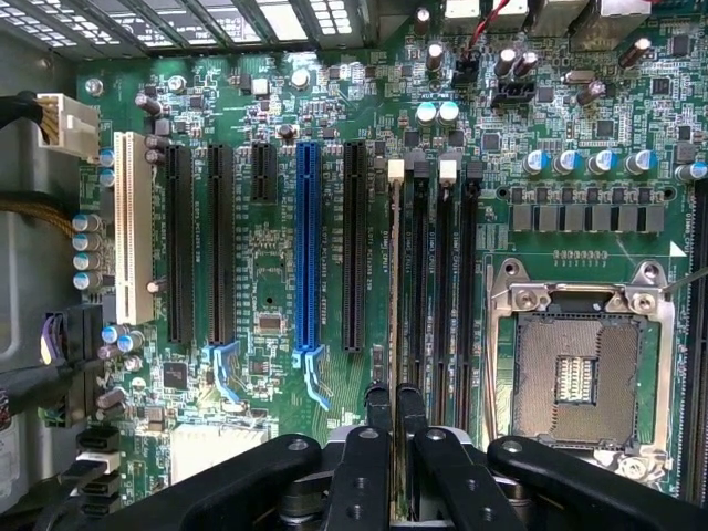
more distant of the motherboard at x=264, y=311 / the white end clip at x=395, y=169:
the motherboard
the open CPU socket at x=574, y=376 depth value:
185 millimeters
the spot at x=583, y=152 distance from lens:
180 millimeters
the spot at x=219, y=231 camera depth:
196 millimeters
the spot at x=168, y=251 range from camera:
198 millimeters
